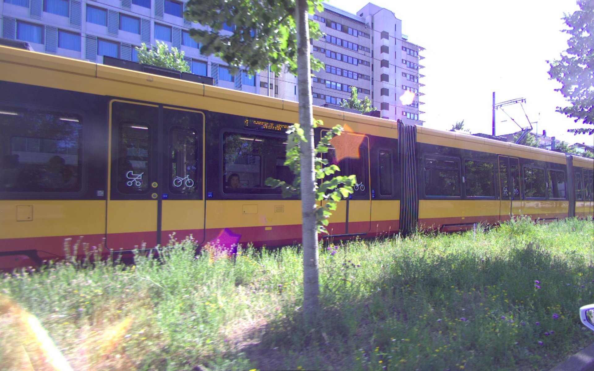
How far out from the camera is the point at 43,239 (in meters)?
4.40

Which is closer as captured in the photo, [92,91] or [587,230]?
[92,91]

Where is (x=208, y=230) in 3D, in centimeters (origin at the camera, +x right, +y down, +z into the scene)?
(-168, 77, 564)

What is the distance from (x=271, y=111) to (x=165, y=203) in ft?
9.03

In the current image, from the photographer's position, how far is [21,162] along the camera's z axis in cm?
425

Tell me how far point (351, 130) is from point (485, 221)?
6456 millimetres

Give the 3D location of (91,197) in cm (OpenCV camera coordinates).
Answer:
(-320, 15, 469)

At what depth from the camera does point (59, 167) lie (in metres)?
4.87

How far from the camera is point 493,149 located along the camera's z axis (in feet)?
35.8

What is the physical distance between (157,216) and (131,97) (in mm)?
1940

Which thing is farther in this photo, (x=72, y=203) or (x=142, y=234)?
(x=142, y=234)

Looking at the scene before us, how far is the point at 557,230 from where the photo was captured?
380 inches

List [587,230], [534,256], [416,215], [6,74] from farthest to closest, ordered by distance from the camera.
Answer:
[587,230] → [416,215] → [534,256] → [6,74]

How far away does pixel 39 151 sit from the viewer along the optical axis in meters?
4.39

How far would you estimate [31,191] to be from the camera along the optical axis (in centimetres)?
429

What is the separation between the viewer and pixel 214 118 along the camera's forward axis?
18.9 ft

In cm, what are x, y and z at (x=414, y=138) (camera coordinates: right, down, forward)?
(330, -135, 872)

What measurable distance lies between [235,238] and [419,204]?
5.49 metres

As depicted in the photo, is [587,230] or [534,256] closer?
[534,256]

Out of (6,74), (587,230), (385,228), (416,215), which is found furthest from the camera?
(587,230)

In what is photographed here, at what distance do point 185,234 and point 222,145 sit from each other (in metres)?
2.45

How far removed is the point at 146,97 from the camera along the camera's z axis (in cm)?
517

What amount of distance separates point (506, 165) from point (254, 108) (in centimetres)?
1015
